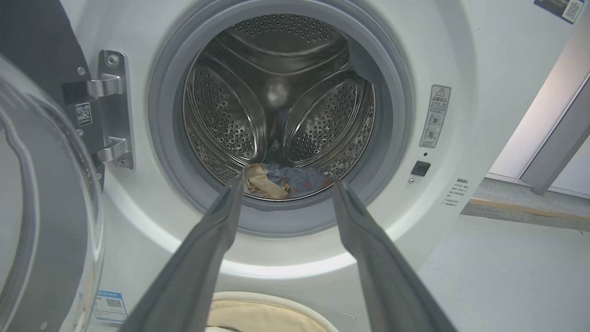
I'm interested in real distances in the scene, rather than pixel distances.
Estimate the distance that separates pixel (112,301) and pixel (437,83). Approximately 25.9 in.
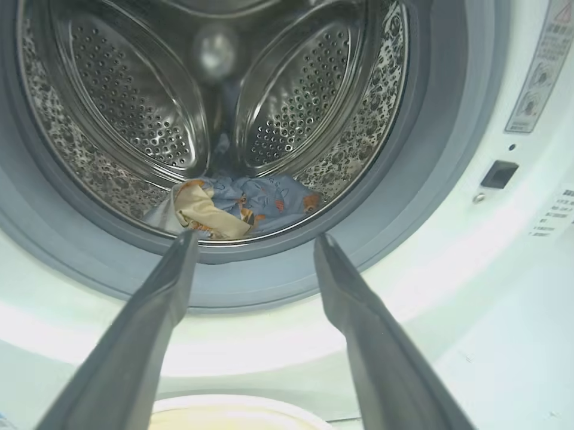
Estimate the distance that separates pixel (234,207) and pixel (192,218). Approximately 2.4 in.
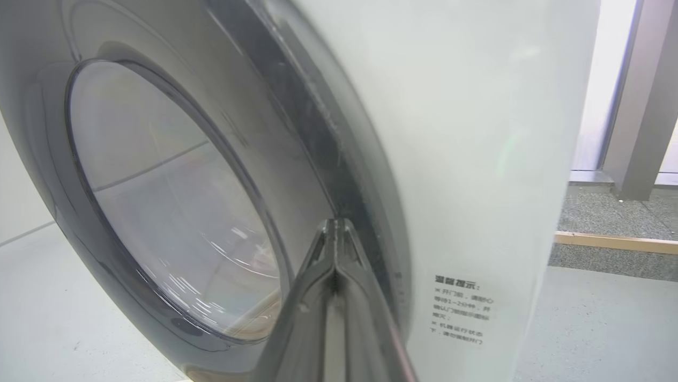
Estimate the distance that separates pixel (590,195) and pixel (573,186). Approximately 2.2 in.
